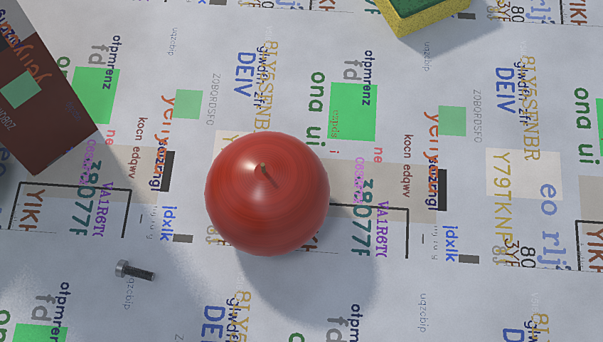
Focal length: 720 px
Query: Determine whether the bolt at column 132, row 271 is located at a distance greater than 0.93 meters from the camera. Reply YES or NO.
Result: NO
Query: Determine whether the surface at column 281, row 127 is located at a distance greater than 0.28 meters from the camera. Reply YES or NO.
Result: YES
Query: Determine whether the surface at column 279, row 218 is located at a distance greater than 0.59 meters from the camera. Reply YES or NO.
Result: NO
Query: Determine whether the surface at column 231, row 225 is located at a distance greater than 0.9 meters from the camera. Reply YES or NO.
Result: NO
